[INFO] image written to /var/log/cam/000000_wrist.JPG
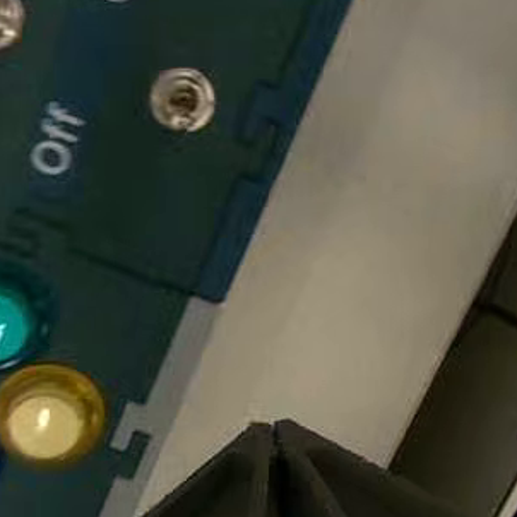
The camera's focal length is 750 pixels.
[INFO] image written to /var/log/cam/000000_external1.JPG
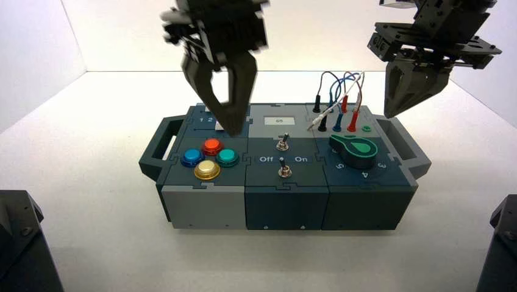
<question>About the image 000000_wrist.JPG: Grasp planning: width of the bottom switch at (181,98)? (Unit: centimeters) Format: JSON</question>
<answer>{"result_cm": 1.8}</answer>
